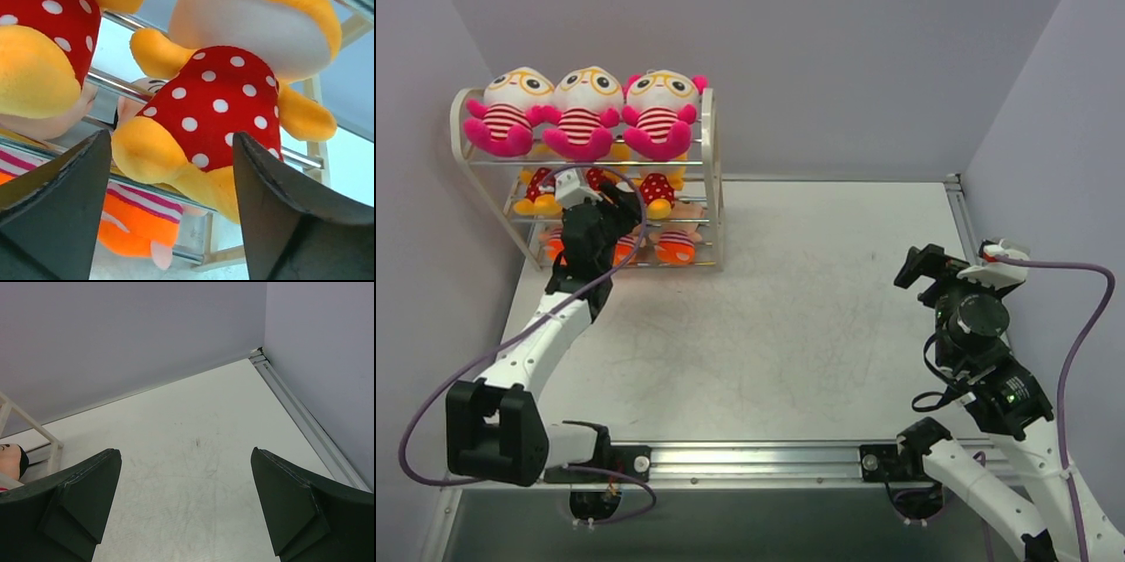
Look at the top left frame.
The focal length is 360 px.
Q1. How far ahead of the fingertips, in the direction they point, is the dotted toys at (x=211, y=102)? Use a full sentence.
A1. The axial distance from the jaws to the dotted toys at (x=211, y=102) is 4.1 cm.

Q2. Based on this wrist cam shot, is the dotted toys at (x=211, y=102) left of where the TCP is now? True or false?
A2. False

